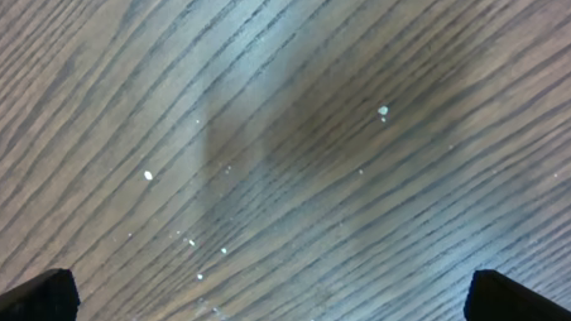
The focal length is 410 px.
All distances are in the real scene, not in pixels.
Pixel (281, 0) and pixel (201, 310): distance? Roughly is fine. 16cm
Pixel (163, 247) and pixel (303, 276): distance? Roughly is fine. 7cm
Pixel (27, 127) and pixel (398, 216): distance? Roughly is fine. 19cm
What distance is pixel (303, 276) from the camera at? Roughly is fine. 21cm
If I'm looking through this camera, how far away is pixel (204, 308)? Roughly is fine. 22cm
is pixel (163, 247) closer than 40cm to the camera Yes
Which sits in front relative to the camera, pixel (281, 0) or pixel (201, 310)? Pixel (281, 0)
How much distance separates the camera from pixel (27, 127)? Roughly is fine. 20cm
